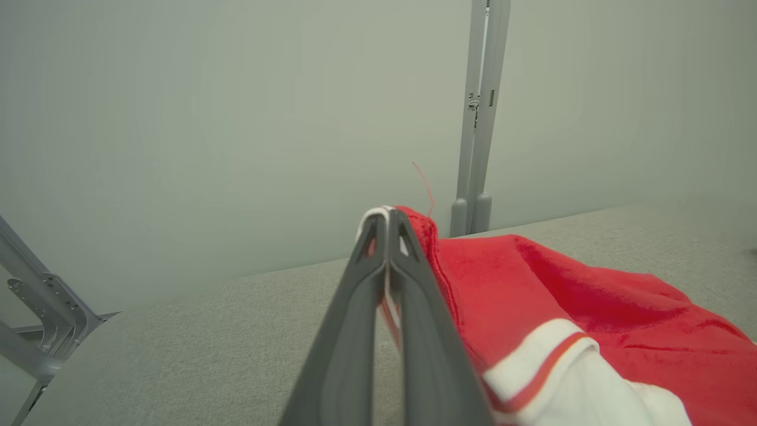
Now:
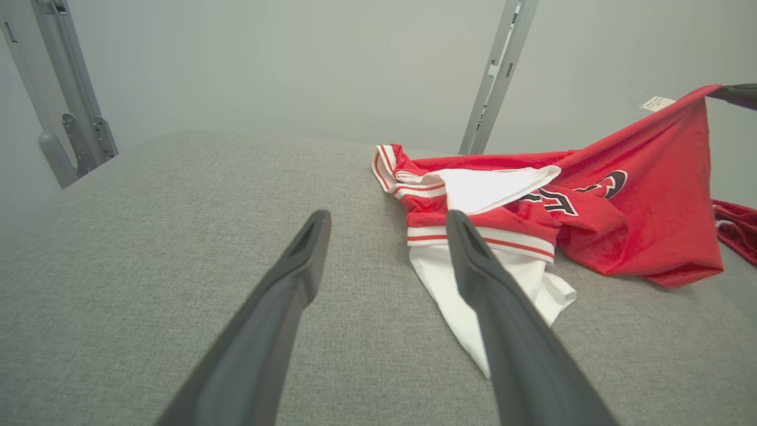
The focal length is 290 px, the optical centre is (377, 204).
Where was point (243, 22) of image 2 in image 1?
[169, 134]
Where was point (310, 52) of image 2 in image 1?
[257, 144]
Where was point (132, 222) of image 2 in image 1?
out of view
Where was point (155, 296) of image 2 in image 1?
out of view
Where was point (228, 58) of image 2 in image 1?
[165, 176]
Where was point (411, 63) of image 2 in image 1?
[378, 122]
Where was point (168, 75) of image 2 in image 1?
[105, 211]
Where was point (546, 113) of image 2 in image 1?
[544, 130]
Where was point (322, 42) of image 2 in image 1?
[267, 130]
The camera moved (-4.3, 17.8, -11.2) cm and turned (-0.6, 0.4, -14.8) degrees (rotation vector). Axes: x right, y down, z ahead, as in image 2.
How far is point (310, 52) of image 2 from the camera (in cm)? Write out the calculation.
Same point in image 1: (257, 144)
Lens distortion: small
Corrected for the turn = (257, 144) rotated by (0.6, -0.4, 14.8) degrees = (274, 112)
Shift in y = 112 − 52 = 60 px
Pixels from centre = 112 − 204 = -92 px
Depth = (focal length × move down − pixels from centre × move ahead) ÷ shift = (290 × 17.8 − (-92) × (-11.2)) ÷ 60 = (5162 − 1030.4) ÷ 60 = 4131.6 ÷ 60 = 68.9 cm
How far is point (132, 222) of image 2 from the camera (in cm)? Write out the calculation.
Same point in image 1: out of view, so can't triangulate
Depth ≈ 25.7 cm
